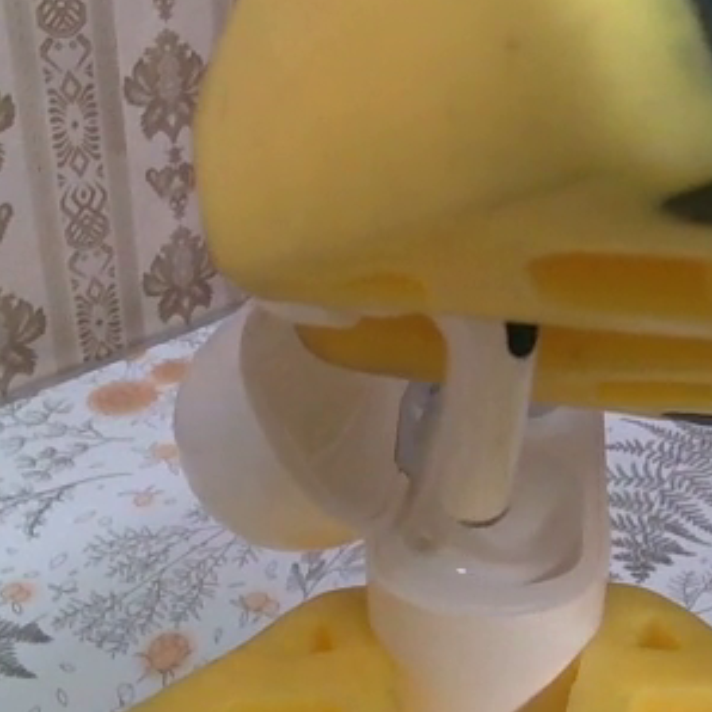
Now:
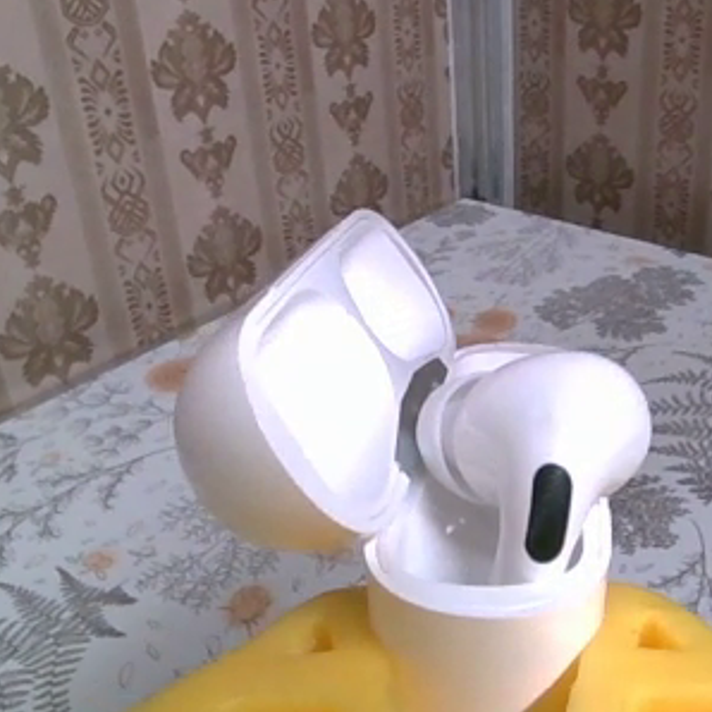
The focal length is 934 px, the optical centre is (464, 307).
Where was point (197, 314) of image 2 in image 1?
[148, 333]
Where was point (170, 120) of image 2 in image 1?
[139, 137]
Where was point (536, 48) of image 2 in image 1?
hidden
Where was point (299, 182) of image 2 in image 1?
hidden
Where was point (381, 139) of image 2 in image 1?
hidden
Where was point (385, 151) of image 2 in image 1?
hidden
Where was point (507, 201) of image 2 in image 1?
hidden
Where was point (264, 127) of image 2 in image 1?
hidden
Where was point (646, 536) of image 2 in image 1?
hidden
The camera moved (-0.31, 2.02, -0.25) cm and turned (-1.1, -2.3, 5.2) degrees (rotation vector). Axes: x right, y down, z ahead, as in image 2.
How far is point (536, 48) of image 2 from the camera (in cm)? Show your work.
Same point in image 1: hidden, so can't triangulate
Depth by eye ≈ 81.1 cm
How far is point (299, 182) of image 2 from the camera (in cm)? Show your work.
Same point in image 1: hidden, so can't triangulate
Depth by eye ≈ 72.3 cm
